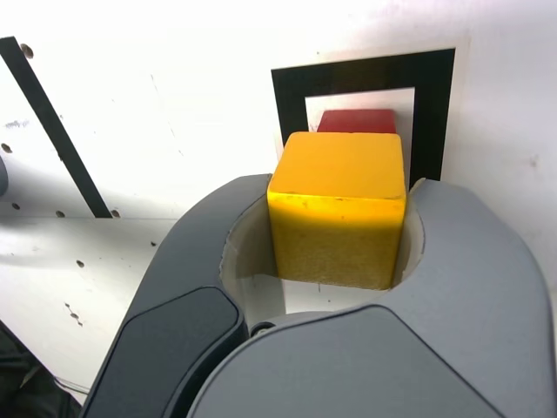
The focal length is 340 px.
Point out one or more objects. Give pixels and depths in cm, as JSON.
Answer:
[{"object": "yellow cube", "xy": [334, 209], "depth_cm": 9.7}]

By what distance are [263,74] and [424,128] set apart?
9.9 centimetres

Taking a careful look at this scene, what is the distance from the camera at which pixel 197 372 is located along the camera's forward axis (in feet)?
0.200

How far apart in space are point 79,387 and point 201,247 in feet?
2.162

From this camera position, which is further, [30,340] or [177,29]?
[30,340]

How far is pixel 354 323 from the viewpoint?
6.0cm

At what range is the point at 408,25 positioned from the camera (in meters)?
0.169

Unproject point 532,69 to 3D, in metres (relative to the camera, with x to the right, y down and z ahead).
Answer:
(0.128, -0.070, 0.168)

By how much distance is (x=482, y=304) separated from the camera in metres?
0.061

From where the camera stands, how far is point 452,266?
70 mm

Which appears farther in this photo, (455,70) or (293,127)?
(293,127)

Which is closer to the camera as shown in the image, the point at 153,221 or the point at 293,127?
the point at 293,127

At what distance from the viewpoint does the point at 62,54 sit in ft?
0.734

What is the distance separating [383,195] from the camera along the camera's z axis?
0.094 meters

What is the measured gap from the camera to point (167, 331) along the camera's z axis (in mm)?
68

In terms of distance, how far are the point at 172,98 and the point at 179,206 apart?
90mm

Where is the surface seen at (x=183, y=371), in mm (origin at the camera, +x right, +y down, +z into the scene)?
(-17, 29, 61)

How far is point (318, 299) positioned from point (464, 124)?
183 mm
